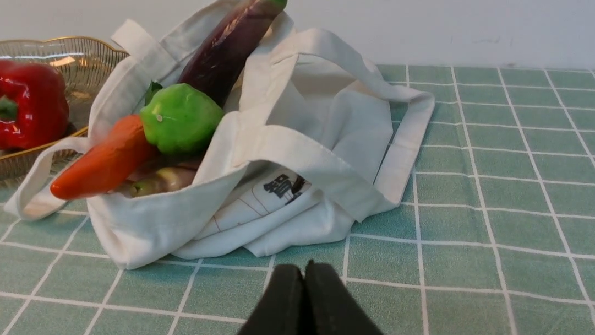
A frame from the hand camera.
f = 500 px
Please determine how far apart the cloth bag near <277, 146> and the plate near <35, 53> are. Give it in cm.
35.6 cm
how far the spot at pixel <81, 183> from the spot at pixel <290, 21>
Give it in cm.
19.8 cm
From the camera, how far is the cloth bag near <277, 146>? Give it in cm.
28.8 cm
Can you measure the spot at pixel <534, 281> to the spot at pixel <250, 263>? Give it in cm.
17.6 cm
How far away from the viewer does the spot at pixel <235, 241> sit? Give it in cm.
31.9 cm
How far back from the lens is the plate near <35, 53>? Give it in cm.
50.8 cm
